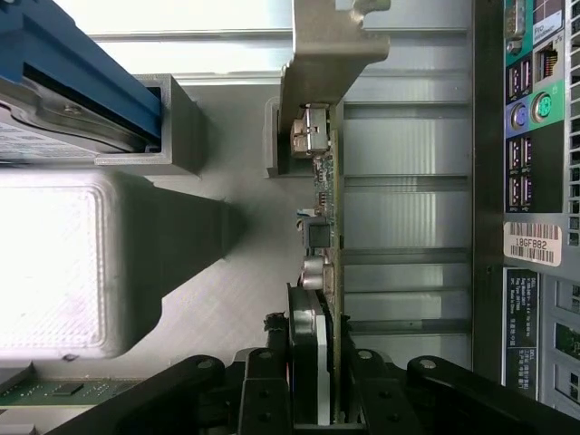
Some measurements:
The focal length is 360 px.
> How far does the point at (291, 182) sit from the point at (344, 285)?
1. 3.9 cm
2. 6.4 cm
2.
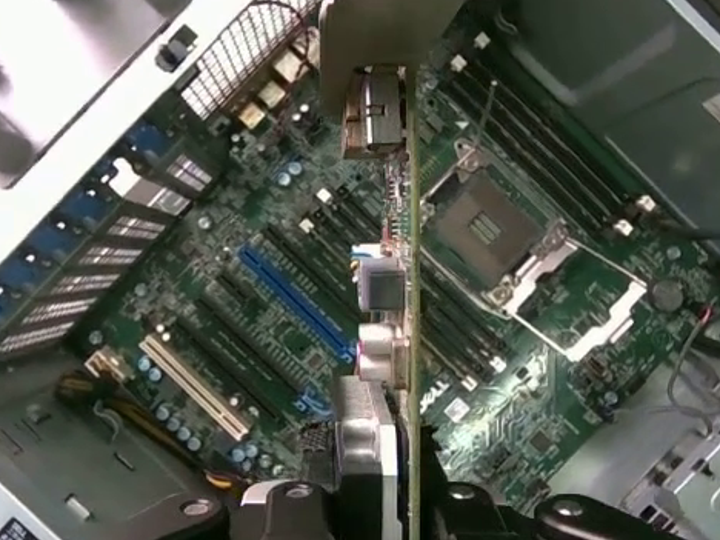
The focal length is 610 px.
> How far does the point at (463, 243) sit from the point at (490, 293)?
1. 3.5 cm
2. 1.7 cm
1.
